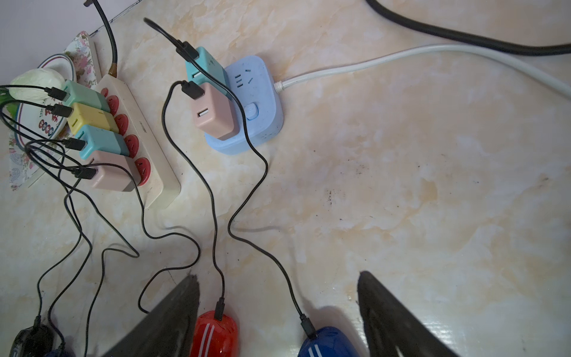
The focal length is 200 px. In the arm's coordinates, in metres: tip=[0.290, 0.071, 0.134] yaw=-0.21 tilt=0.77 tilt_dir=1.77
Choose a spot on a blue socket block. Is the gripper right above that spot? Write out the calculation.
Blue socket block: pixel (263, 101)
Where the gripper would land: (321, 251)
Offset right in the image ≈ -0.055 m
Offset up in the image ≈ 0.151 m
Image right, in the arm's axes = (cos(yaw), sin(yaw)) = (cos(-0.21), sin(-0.21)) = (0.978, -0.208)
Image up, in the arm's axes = (-sin(yaw), cos(yaw)) = (0.208, 0.978)
Move = offset right × image right + offset up × image up = -0.055 × (0.978, -0.208) + 0.151 × (0.208, 0.978) = (-0.022, 0.159) m
Goal = tip + move = (0.290, 0.071) + (-0.022, 0.159) = (0.268, 0.230) m
Length of the move = √((-0.022)² + 0.159²) = 0.161 m
Lined up (within 0.02 m)? 0.161 ≥ 0.02, so no
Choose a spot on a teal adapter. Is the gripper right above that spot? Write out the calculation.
Teal adapter: pixel (207, 67)
Where the gripper would land: (321, 251)
Offset right in the image ≈ -0.096 m
Offset up in the image ≈ 0.170 m
Image right, in the arm's axes = (cos(yaw), sin(yaw)) = (cos(-0.21), sin(-0.21)) = (0.978, -0.208)
Image up, in the arm's axes = (-sin(yaw), cos(yaw)) = (0.208, 0.978)
Move = offset right × image right + offset up × image up = -0.096 × (0.978, -0.208) + 0.170 × (0.208, 0.978) = (-0.059, 0.186) m
Goal = tip + move = (0.290, 0.071) + (-0.059, 0.186) = (0.231, 0.257) m
Length of the move = √((-0.059)² + 0.186²) = 0.195 m
Lined up (within 0.02 m)? 0.195 ≥ 0.02, so no
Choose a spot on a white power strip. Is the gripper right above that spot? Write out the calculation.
White power strip: pixel (148, 173)
Where the gripper would land: (321, 251)
Offset right in the image ≈ -0.223 m
Offset up in the image ≈ 0.085 m
Image right, in the arm's axes = (cos(yaw), sin(yaw)) = (cos(-0.21), sin(-0.21)) = (0.978, -0.208)
Image up, in the arm's axes = (-sin(yaw), cos(yaw)) = (0.208, 0.978)
Move = offset right × image right + offset up × image up = -0.223 × (0.978, -0.208) + 0.085 × (0.208, 0.978) = (-0.200, 0.130) m
Goal = tip + move = (0.290, 0.071) + (-0.200, 0.130) = (0.090, 0.201) m
Length of the move = √((-0.200)² + 0.130²) = 0.239 m
Lined up (within 0.02 m)? 0.239 ≥ 0.02, so no
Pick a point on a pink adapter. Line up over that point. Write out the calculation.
Pink adapter: pixel (213, 114)
Where the gripper would land: (321, 251)
Offset right in the image ≈ -0.085 m
Offset up in the image ≈ 0.120 m
Image right, in the arm's axes = (cos(yaw), sin(yaw)) = (cos(-0.21), sin(-0.21)) = (0.978, -0.208)
Image up, in the arm's axes = (-sin(yaw), cos(yaw)) = (0.208, 0.978)
Move = offset right × image right + offset up × image up = -0.085 × (0.978, -0.208) + 0.120 × (0.208, 0.978) = (-0.058, 0.135) m
Goal = tip + move = (0.290, 0.071) + (-0.058, 0.135) = (0.232, 0.206) m
Length of the move = √((-0.058)² + 0.135²) = 0.147 m
Lined up to begin with (within 0.02 m)? 0.147 ≥ 0.02, so no
